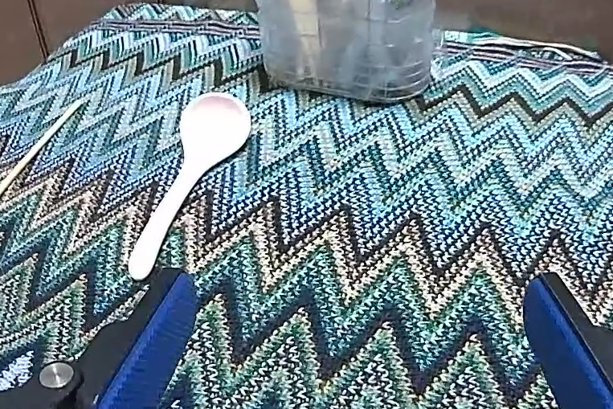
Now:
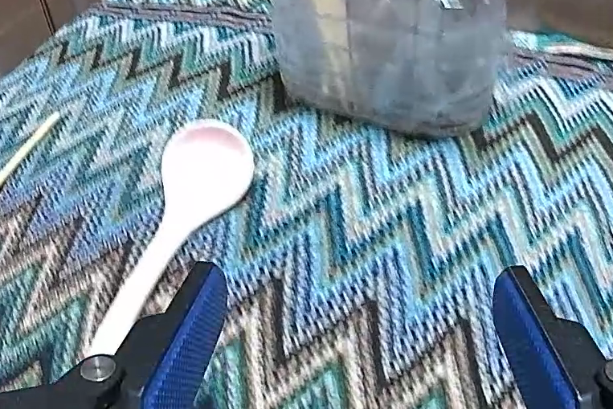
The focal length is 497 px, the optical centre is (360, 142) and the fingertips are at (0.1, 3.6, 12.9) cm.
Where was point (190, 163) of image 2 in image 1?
[202, 121]
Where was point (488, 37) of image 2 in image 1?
[422, 21]
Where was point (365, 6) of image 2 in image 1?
[331, 3]
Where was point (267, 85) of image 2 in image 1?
[253, 74]
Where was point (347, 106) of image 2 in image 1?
[318, 83]
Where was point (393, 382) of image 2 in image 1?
[367, 256]
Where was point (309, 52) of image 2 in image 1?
[287, 42]
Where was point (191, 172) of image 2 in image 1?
[204, 128]
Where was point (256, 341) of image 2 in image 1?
[262, 238]
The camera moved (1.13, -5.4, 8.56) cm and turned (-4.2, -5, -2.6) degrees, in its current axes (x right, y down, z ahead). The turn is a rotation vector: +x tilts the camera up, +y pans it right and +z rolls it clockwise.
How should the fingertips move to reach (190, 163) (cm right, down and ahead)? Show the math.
In image 1: (202, 121)
Lens distortion: small
Without the rotation = (202, 121) rotated by (4.2, 5, 2.6) degrees = (250, 79)
Disparity in y = 79 - 163 = -84 px
Pixels from centre = 79 - 142 = -63 px
Depth = (focal length * move down - pixels from centre * move ahead) / disparity = (497 * (-5.4) - (-63) * 8.56) / (-84) = (-2683.8 - (-539.28)) / (-84) = -2144.52 / (-84) = 25.5 cm
Right of the camera ~ -9.1 cm
Down from the camera ~ 1.1 cm
Offset = (right, down, depth) - fingertips = (-9.1, 1.1, 25.5) - (0.1, 3.6, 12.9) = (-9.2, -2.5, 12.6) cm
Would the fingertips close on that exact spot? no
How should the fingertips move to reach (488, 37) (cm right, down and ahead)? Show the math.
In image 1: (422, 21)
Lens distortion: small
Without the rotation = (422, 21) rotated by (4.2, 5, 2.6) degrees = (475, -17)
Disparity in y = -17 - 37 = -54 px
Pixels from centre = -17 - 142 = -159 px
Depth = (focal length * move down - pixels from centre * move ahead) / disparity = (497 * (-5.4) - (-159) * 8.56) / (-54) = (-2683.8 - (-1361.04)) / (-54) = -1322.76 / (-54) = 24.5 cm
Right of the camera ~ 6.5 cm
Down from the camera ~ -5.4 cm
Offset = (right, down, depth) - fingertips = (6.5, -5.4, 24.5) - (0.1, 3.6, 12.9) = (6.4, -9.0, 11.6) cm
Would the fingertips close on that exact spot? no
